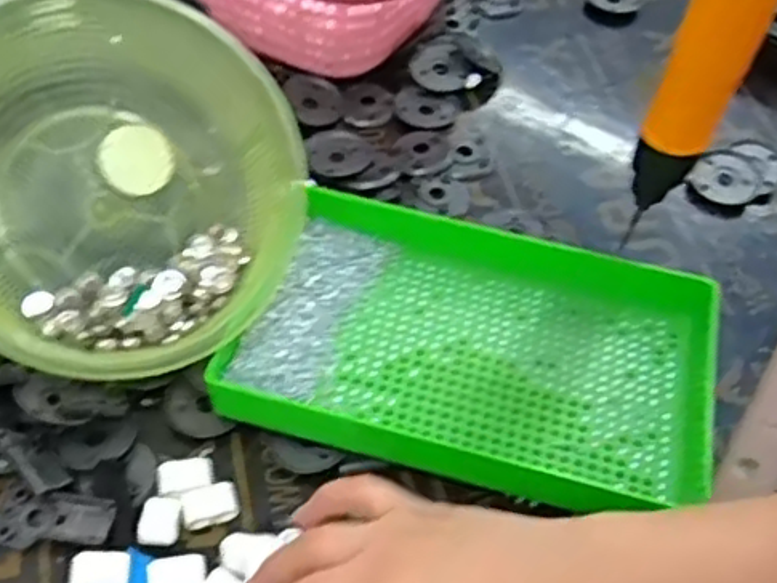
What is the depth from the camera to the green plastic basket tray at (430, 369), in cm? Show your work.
Opposite edges: (211, 356), (713, 477)
Actual span across the line of sight ≈ 27.7 cm
Apparent span = √((713 − 211)² + (477 − 356)²) = 516 px
Focal length ≈ 890 px
Distance = focal length × actual span ÷ apparent span = 890 × 27.7 ÷ 516 = 47.8 cm
